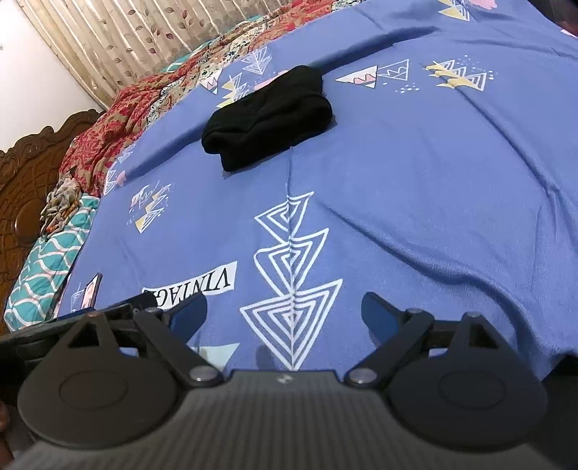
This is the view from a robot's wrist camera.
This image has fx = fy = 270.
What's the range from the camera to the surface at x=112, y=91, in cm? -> 122.2 centimeters.
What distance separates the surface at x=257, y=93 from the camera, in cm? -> 43.2 centimeters.
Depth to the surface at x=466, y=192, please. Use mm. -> 185 millimeters.
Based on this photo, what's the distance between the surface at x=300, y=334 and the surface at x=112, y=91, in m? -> 1.734 meters.
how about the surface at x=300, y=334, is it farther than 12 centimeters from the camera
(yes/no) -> Yes.
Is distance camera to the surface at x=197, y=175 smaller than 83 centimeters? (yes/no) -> Yes.
